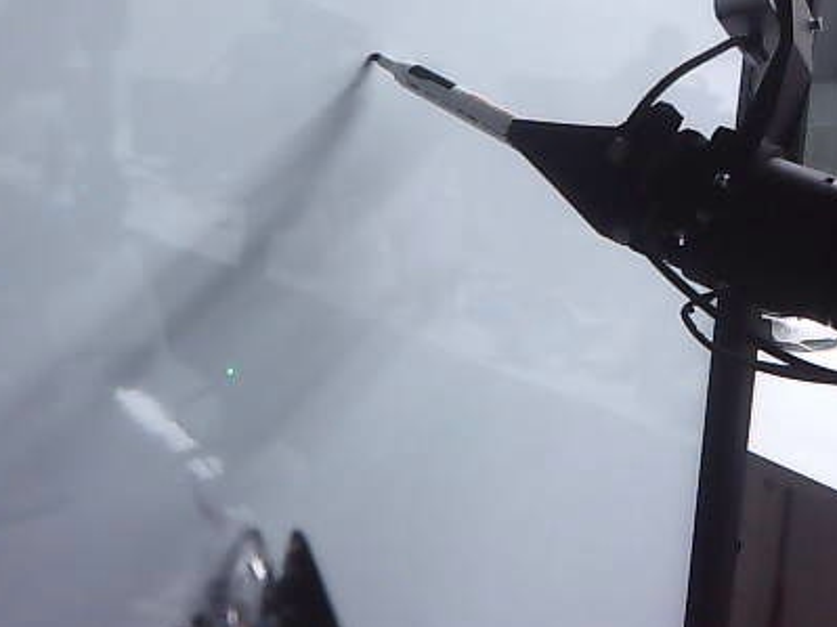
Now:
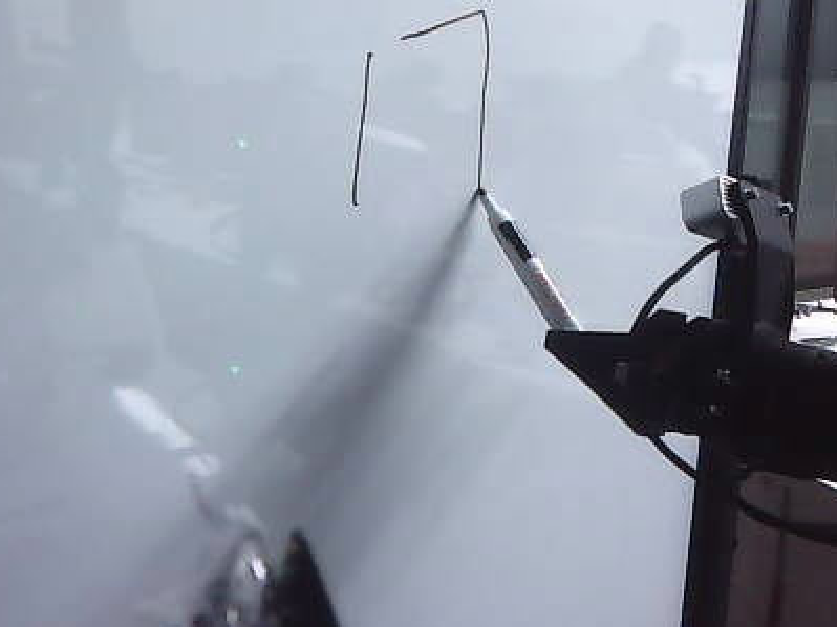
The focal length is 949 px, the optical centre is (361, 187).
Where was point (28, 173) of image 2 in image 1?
[29, 173]
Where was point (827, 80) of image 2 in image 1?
[828, 82]
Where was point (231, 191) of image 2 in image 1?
[233, 192]
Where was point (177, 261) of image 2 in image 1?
[178, 261]
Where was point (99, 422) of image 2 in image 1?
[100, 423]
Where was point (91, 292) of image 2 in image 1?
[92, 293]
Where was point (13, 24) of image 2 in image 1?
[15, 24]
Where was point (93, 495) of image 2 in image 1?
[93, 497]
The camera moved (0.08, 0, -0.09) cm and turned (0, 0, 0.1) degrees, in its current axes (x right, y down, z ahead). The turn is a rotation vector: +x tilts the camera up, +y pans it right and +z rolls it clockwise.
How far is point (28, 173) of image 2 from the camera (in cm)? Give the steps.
Same point in image 1: (29, 173)
Lens distortion: small
With the camera's turn undone = (29, 173) rotated by (0, 0, -0.1) degrees = (29, 174)
Disparity in x = 29 - 28 = 1 px, too small to triangulate
Depth ~ 42.1 cm
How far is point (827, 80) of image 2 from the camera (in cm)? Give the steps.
Same point in image 1: (828, 82)
Lens distortion: small
With the camera's turn undone = (828, 82) rotated by (0, 0, -0.1) degrees = (828, 81)
Disparity in x = 828 - 827 = 1 px, too small to triangulate
Depth ~ 260.5 cm
